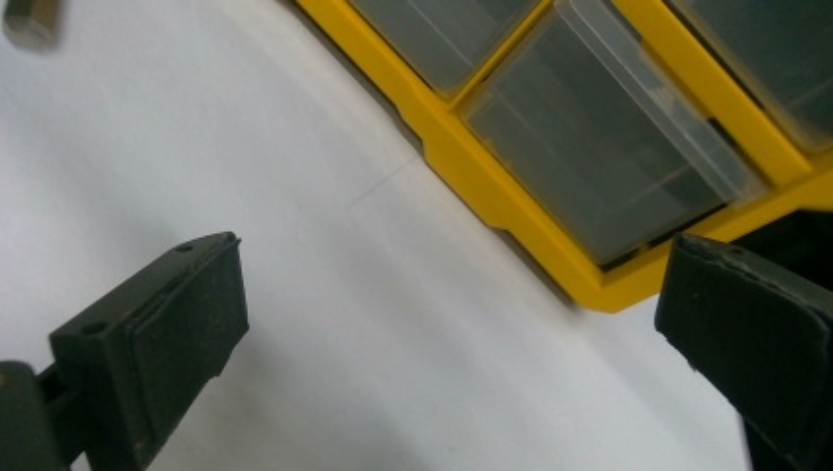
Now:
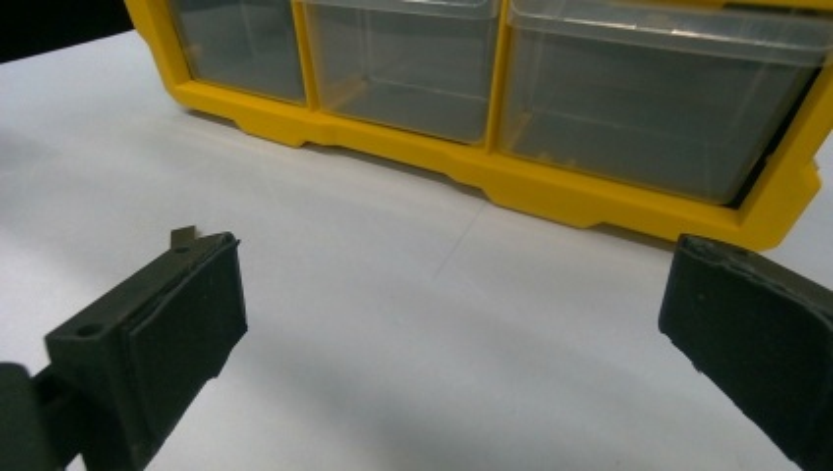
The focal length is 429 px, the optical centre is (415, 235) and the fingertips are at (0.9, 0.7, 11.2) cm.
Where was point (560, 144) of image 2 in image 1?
[504, 139]
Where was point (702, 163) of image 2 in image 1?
[593, 220]
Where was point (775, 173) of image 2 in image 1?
[651, 263]
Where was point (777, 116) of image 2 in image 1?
[675, 222]
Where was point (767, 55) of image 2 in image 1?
[693, 159]
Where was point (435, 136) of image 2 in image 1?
[407, 62]
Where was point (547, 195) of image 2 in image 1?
[477, 180]
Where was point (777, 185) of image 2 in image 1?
[644, 273]
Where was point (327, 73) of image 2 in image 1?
out of view
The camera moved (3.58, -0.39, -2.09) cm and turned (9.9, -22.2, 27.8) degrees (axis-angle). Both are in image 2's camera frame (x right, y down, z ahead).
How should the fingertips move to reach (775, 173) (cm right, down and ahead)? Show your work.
Match in image 1: (651, 263)
Lens distortion: small
Corrected for the turn = (651, 263) rotated by (-9.9, 22.2, -27.8) degrees = (937, 152)
Shift in x = 937 - 775 = 162 px
Pixels from centre = 937 - 415 = 522 px
Depth = (focal length * move right - pixels from centre * move ahead) / shift = (429 * 3.58 - 522 * (-2.09)) / 162 = (1535.82 - (-1090.98)) / 162 = 2626.8 / 162 = 16.2 cm
Right of the camera = (x - centre x) * depth / focal length = (775 - 415) * 16.2 / 429 = 13.6 cm
Down from the camera = (y - centre y) * depth / focal length = (173 - 235) * 16.2 / 429 = -2.3 cm
Offset = (right, down, depth) - fingertips = (13.6, -2.3, 16.2) - (0.9, 0.7, 11.2) = (12.7, -3.0, 5.0) cm
If I closed now, would that point be between the fingertips? no
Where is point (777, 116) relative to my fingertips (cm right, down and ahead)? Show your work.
Match in image 1: (675, 222)
Lens distortion: small
Corrected for the turn = (675, 222) rotated by (-9.9, 22.2, -27.8) degrees = (936, 87)
Shift in x = 936 - 777 = 159 px
Pixels from centre = 936 - 415 = 521 px
Depth = (focal length * move right - pixels from centre * move ahead) / shift = (429 * 3.58 - 521 * (-2.09)) / 159 = (1535.82 - (-1088.89)) / 159 = 2624.71 / 159 = 16.5 cm
Right of the camera: about 14.1 cm
Down from the camera: about -4.6 cm
Offset = (right, down, depth) - fingertips = (14.1, -4.6, 16.5) - (0.9, 0.7, 11.2) = (13.2, -5.3, 5.3) cm
If I closed now, would that point be between the fingertips? no
